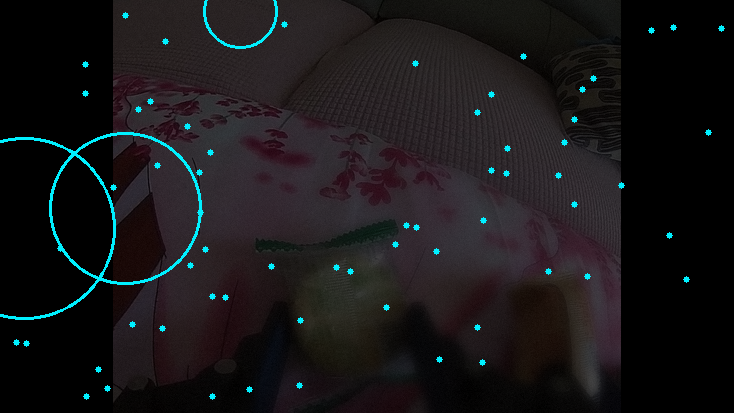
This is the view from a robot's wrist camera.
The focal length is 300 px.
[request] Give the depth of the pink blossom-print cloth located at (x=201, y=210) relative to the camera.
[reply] 141mm.
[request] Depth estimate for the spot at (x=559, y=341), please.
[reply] 111mm.
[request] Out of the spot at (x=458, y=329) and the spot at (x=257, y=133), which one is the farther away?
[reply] The spot at (x=257, y=133).
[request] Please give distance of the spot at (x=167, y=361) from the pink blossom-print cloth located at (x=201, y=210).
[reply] 80mm.
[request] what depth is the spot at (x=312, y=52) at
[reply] 380mm.
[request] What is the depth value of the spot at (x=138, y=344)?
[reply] 89mm.
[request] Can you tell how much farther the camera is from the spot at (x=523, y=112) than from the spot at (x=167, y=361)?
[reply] 251mm.
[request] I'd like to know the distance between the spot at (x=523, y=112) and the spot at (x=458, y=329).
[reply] 312mm.
